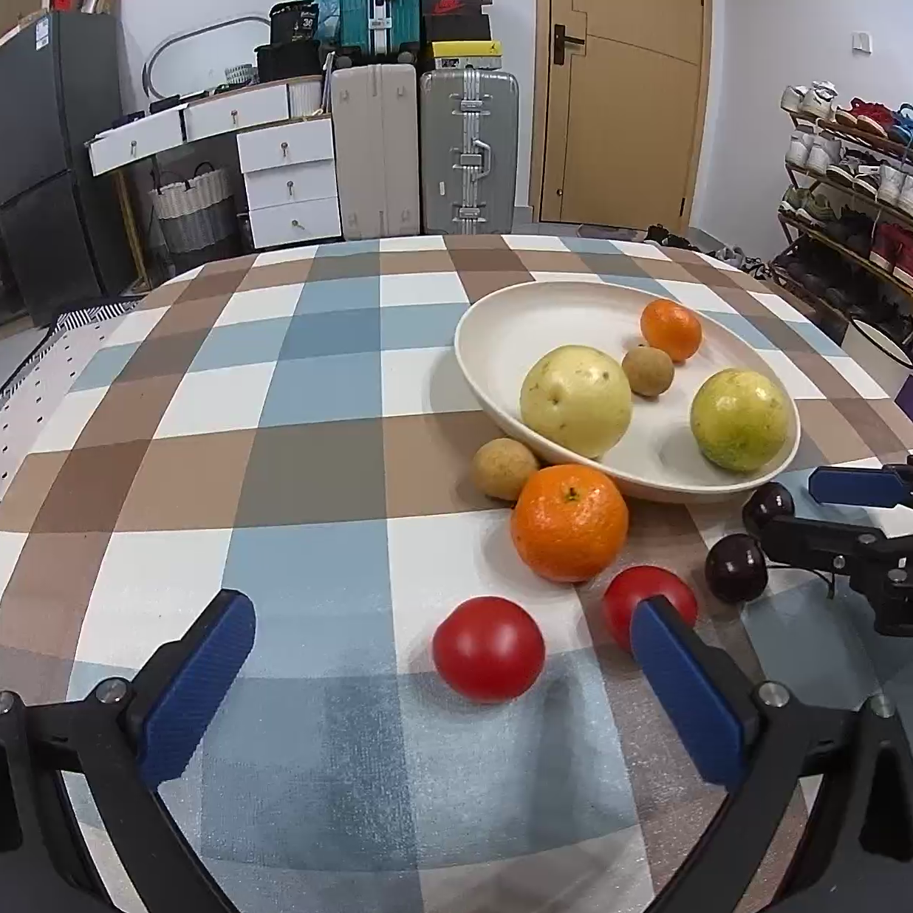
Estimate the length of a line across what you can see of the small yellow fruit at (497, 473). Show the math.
True span: about 2.9 cm
Opposite edges: (484, 492), (520, 443)
Span in the image = sqrt((520 - 484)^2 + (492 - 443)^2) = 61 px
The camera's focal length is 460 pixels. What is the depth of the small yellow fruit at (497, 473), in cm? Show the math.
Distance = focal length * true span / span in the image = 460 * 2.9 / 61 = 21.9 cm
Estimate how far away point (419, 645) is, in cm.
17.4
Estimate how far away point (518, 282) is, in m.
0.438
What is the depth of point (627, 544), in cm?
21.0
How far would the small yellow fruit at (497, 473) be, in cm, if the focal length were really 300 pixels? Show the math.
Distance = focal length * true span / span in the image = 300 * 2.9 / 61 = 14.3 cm
